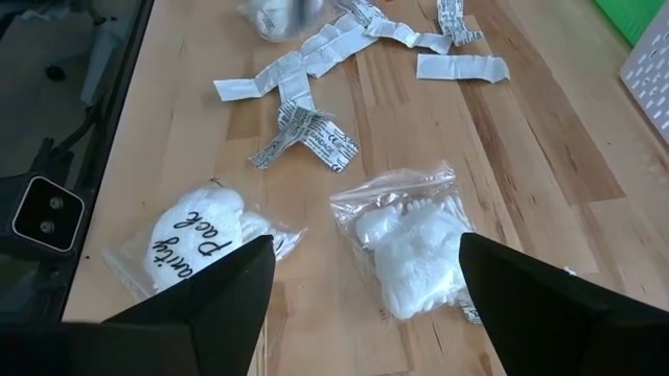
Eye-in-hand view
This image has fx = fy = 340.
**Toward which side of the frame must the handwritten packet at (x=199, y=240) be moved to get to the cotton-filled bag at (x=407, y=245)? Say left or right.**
right

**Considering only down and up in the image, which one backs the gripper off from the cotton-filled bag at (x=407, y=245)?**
up

